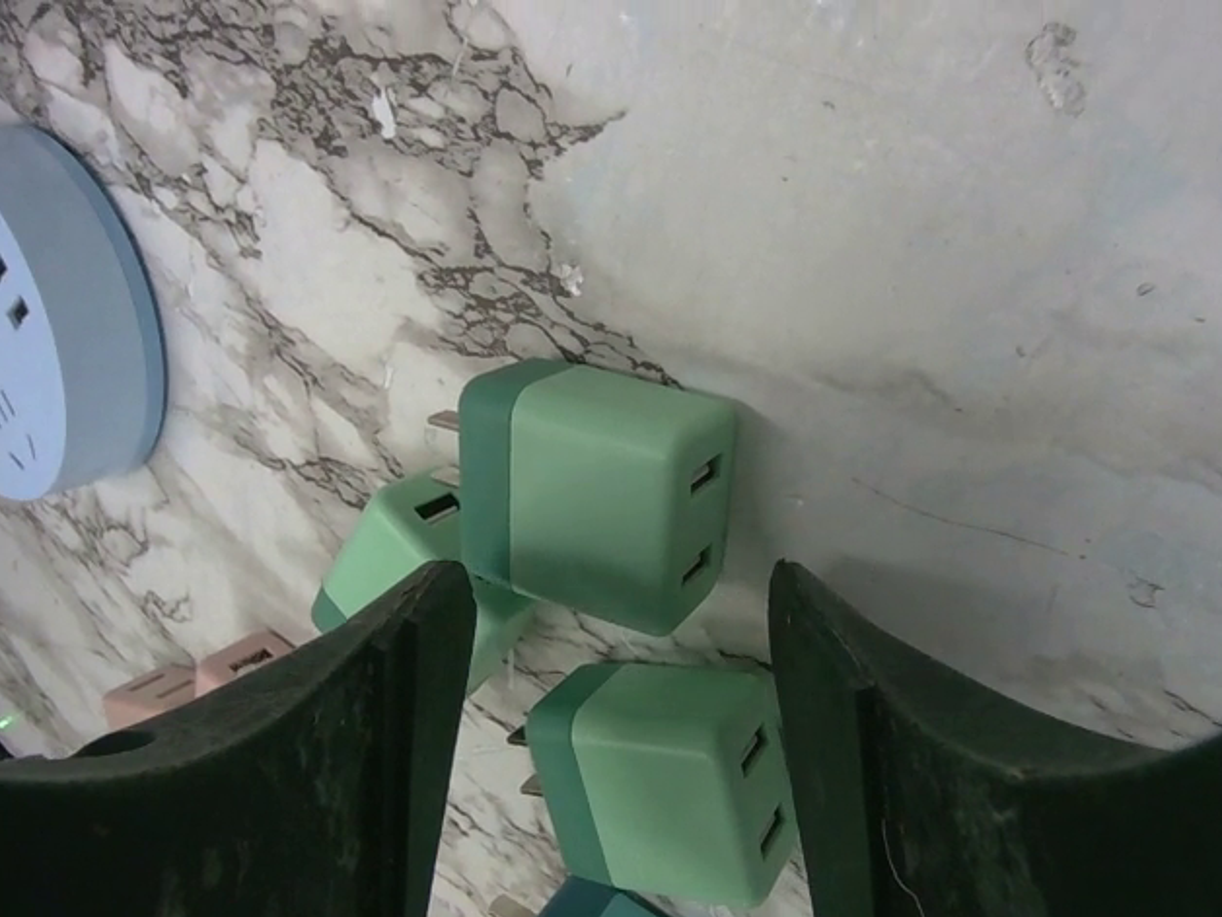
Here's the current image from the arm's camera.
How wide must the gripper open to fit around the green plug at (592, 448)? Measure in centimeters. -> That'd be about 5 centimeters.
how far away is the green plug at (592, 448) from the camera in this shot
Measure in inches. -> Maybe 6 inches.
